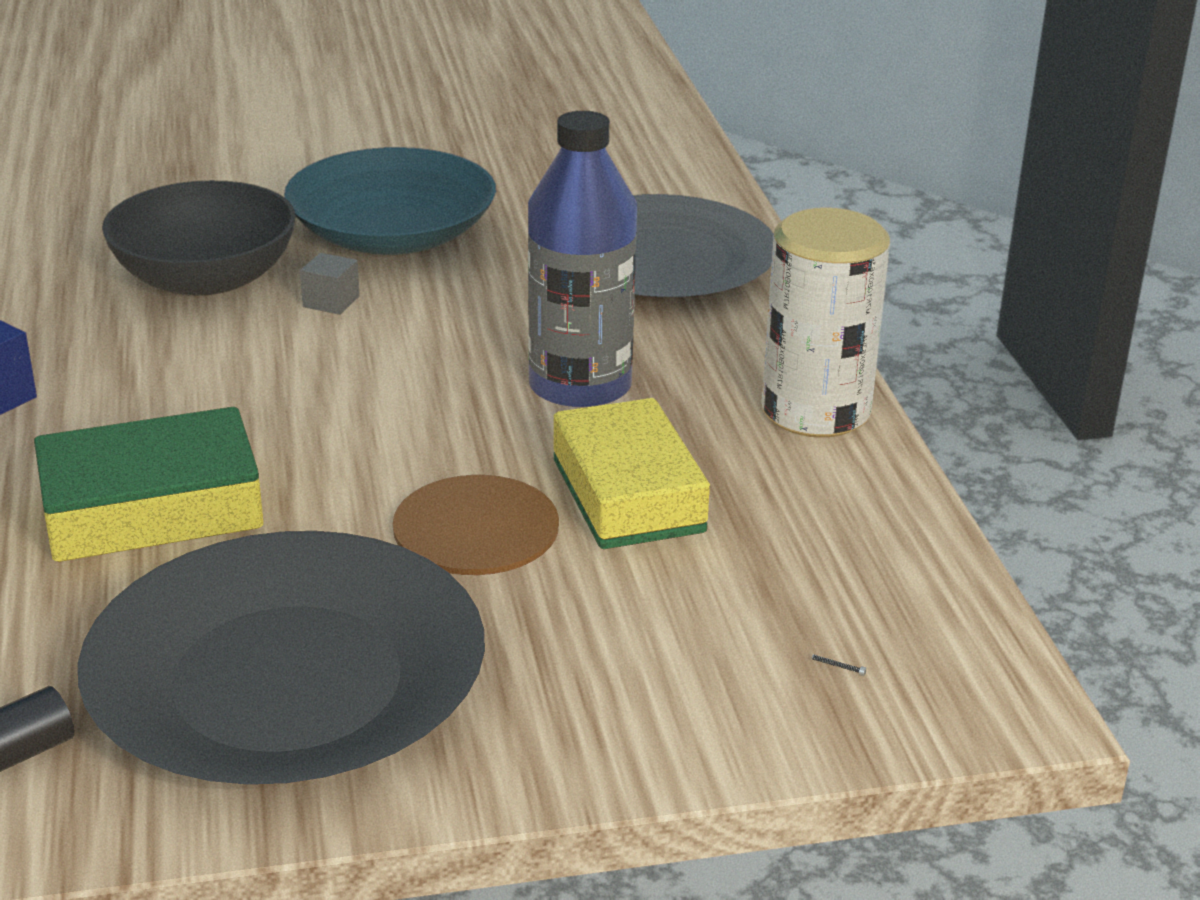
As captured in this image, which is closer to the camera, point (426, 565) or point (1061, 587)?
point (426, 565)

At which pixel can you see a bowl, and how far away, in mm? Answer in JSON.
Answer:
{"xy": [390, 198], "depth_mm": 1356}

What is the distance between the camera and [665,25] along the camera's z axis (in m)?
3.870

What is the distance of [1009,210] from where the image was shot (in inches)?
139.73

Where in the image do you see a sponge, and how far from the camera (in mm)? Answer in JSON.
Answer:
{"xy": [147, 483], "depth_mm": 980}

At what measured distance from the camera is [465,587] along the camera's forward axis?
970mm

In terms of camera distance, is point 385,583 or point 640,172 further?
point 640,172

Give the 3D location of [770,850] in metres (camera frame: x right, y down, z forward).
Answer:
(0.195, 0.458, 2.125)

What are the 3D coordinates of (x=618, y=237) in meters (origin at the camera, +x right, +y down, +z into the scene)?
(0.011, -0.123, 1.072)

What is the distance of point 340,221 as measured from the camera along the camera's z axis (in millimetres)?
1327

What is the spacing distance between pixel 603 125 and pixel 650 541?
240mm

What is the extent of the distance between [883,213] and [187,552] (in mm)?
2730

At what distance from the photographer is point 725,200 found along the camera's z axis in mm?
1377

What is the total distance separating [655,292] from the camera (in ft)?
4.009

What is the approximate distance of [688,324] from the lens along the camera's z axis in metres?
1.215

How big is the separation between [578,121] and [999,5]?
251.6 centimetres

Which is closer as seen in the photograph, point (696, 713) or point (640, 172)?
point (696, 713)

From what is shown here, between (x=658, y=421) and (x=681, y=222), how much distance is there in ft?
1.033

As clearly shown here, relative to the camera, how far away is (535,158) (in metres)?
1.436
